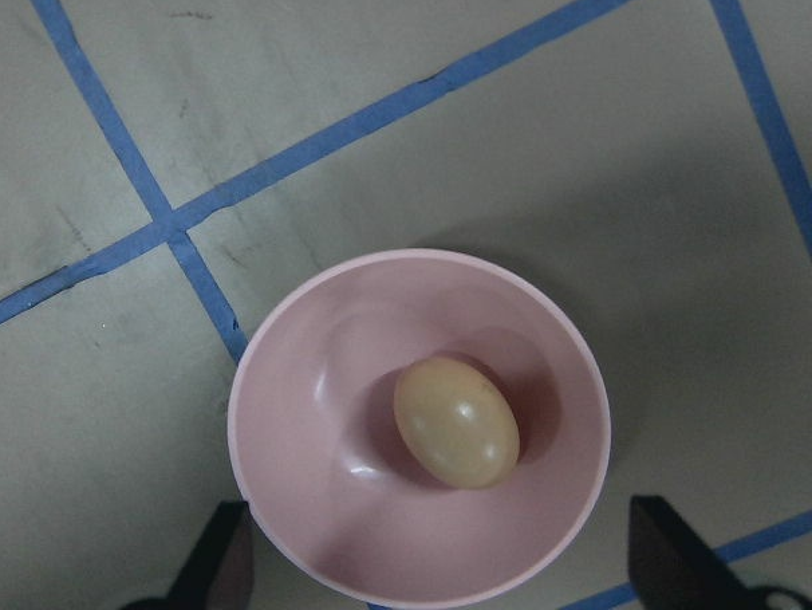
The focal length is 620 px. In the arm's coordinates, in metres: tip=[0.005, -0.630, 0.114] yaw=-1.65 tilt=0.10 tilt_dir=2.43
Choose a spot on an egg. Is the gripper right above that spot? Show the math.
Egg: pixel (456, 422)
Where the gripper would land: (430, 400)
Error right in the image ~ 0.010 m
Error up in the image ~ -0.008 m
Image right, in the arm's axes = (cos(yaw), sin(yaw)) = (cos(-1.65), sin(-1.65)) = (-0.079, -0.997)
Image up, in the arm's axes = (-sin(yaw), cos(yaw)) = (0.997, -0.079)
Move = error right * image right + error up * image up = 0.010 * (-0.079, -0.997) + (-0.008) * (0.997, -0.079) = (-0.009, -0.009) m
Target = tip + move = (0.005, -0.630) + (-0.009, -0.009) = (-0.004, -0.639) m
Distance to move = sqrt((-0.009)**2 + (-0.009)**2) = 0.013 m
Lined up (within 0.02 m)? 0.013 < 0.02, so yes
